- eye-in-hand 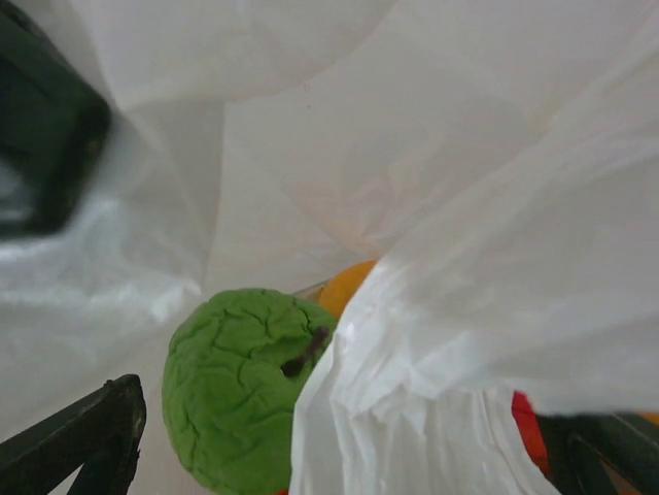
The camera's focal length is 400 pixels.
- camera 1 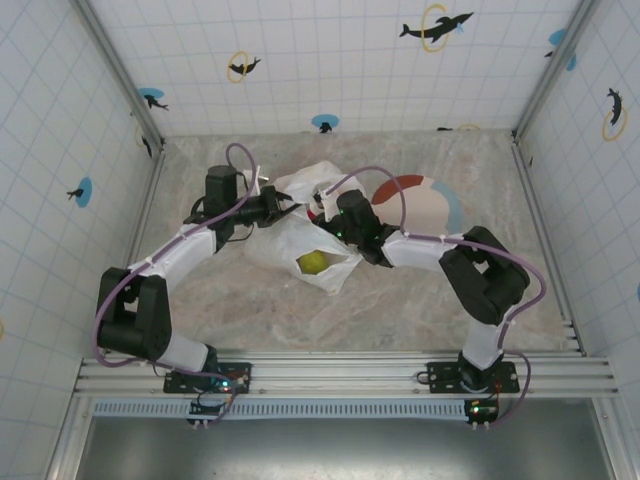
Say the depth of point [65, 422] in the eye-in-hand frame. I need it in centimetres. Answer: It's about 7.1 centimetres away.
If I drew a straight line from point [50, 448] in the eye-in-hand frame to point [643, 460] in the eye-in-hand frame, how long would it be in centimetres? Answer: Roughly 9.5 centimetres.
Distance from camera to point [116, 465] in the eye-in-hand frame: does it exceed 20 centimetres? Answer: No.
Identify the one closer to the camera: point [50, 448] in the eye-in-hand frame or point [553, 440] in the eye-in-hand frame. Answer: Point [50, 448] in the eye-in-hand frame is the nearer one.
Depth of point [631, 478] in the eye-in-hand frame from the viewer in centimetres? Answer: Close to 6.5 centimetres.
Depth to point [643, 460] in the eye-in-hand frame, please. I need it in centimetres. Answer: Close to 6.2 centimetres.
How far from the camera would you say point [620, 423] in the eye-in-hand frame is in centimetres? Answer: About 6.8 centimetres.
